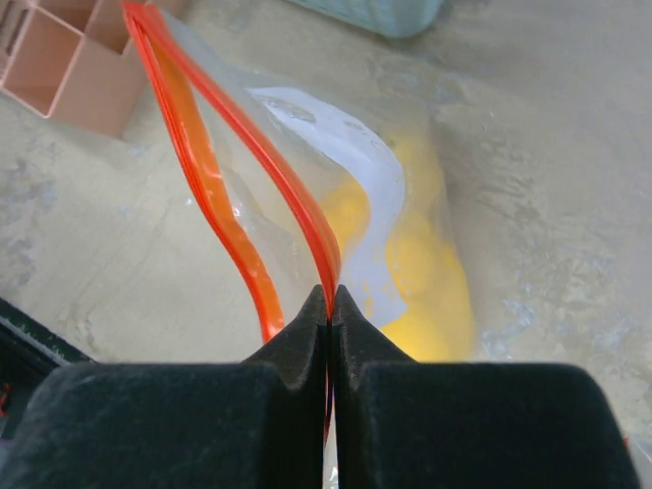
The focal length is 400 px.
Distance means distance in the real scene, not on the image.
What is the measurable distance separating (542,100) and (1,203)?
2.039ft

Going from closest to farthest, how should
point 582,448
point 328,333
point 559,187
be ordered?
point 582,448
point 328,333
point 559,187

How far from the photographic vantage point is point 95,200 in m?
0.462

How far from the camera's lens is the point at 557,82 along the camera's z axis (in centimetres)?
34.9

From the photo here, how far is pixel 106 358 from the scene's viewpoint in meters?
0.470

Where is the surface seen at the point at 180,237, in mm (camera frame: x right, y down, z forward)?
(-167, -13, 439)

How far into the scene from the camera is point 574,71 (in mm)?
345

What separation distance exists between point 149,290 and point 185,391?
1.523ft

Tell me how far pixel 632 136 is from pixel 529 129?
0.083m

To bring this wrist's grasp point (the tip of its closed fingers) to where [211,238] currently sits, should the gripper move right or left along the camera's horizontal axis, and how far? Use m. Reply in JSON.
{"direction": "left", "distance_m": 0.129}

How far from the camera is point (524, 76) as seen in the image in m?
0.355

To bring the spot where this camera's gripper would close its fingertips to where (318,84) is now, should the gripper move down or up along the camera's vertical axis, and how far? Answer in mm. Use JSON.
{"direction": "up", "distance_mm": 181}

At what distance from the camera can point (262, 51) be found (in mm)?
408

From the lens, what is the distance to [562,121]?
1.146 feet

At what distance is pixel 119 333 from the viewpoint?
1.523 ft

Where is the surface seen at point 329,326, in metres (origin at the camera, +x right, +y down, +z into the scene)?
(-0.001, 0.020, 0.105)

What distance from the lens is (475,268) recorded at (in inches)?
14.65

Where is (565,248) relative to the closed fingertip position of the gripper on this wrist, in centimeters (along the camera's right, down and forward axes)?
(20.9, -1.7, 20.4)

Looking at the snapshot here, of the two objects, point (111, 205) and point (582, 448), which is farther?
point (111, 205)

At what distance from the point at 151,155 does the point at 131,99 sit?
0.063 meters

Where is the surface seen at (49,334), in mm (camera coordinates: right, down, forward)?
(-351, 105, 490)

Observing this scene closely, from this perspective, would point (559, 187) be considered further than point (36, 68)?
No

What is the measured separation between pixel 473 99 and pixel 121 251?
40.8cm

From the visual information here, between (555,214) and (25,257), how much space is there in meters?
0.596

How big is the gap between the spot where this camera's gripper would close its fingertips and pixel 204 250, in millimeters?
316

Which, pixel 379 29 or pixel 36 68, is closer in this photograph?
pixel 379 29

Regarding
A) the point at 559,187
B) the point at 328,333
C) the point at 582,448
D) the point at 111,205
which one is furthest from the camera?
the point at 111,205
